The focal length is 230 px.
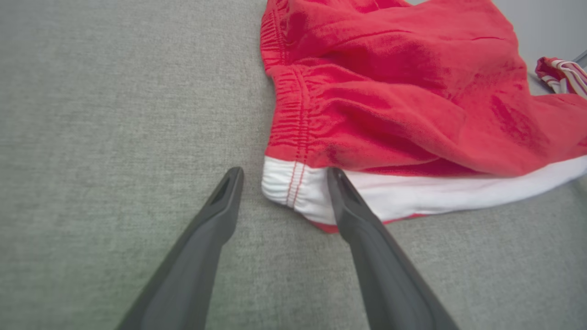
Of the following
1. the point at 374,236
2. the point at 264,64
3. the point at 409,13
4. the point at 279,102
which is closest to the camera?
the point at 374,236

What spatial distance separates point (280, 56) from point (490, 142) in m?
0.162

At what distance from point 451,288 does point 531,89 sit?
0.341 m

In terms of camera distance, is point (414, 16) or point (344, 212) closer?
point (344, 212)

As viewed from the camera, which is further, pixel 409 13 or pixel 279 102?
pixel 409 13

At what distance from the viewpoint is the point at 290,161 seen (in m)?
0.112

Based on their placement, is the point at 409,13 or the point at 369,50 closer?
the point at 369,50

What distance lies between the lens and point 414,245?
0.122 m

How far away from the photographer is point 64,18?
0.147 m

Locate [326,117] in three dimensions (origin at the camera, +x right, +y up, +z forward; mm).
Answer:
(18, 21, 118)

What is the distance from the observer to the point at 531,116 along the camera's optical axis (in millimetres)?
160

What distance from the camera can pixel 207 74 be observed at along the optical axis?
145 millimetres

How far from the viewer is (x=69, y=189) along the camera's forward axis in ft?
0.304

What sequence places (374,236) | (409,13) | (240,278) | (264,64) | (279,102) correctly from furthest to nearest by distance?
1. (409,13)
2. (264,64)
3. (279,102)
4. (240,278)
5. (374,236)

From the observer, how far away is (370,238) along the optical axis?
0.070 meters

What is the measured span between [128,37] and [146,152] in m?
0.098

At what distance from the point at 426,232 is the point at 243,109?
130 millimetres

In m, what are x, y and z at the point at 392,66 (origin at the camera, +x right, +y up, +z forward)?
(0.062, 0.057, 0.139)

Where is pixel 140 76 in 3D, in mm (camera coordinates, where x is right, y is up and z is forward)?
(-91, 49, 132)

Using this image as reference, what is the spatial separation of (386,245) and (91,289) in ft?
0.347

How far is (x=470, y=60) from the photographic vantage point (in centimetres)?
14.5

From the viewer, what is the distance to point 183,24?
170 mm

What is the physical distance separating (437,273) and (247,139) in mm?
126
